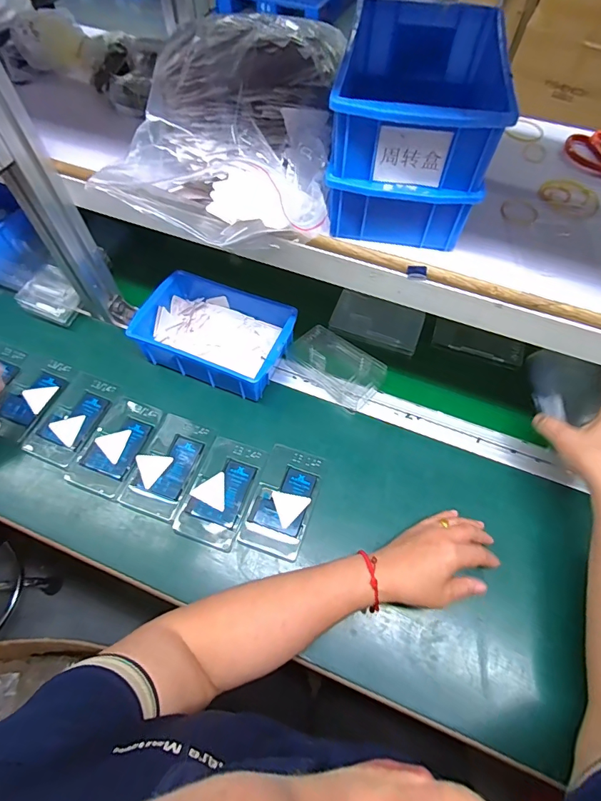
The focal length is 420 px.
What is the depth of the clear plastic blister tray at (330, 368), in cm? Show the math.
Endpoints: (292, 343), (375, 393)
Actual size ≈ 13.9 cm
Apparent size = √((375 - 292)² + (393 - 343)²) = 97 px
Distance = focal length · actual size / apparent size = 420 · 13.9 / 97 = 60.2 cm
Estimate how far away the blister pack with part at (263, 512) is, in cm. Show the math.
Endpoints: (303, 452), (265, 553)
Actual size ≈ 13.1 cm
Apparent size = √((303 - 265)² + (553 - 452)²) = 108 px
Distance = focal length · actual size / apparent size = 420 · 13.1 / 108 = 50.9 cm
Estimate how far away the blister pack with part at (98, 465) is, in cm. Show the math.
Endpoints: (137, 403), (88, 491)
Actual size ≈ 13.0 cm
Apparent size = √((137 - 88)² + (491 - 403)²) = 101 px
Distance = focal length · actual size / apparent size = 420 · 13.0 / 101 = 54.1 cm
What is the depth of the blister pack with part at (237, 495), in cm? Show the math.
Endpoints: (239, 442), (199, 542)
Actual size ≈ 13.2 cm
Apparent size = √((239 - 199)² + (542 - 442)²) = 108 px
Distance = focal length · actual size / apparent size = 420 · 13.2 / 108 = 51.3 cm
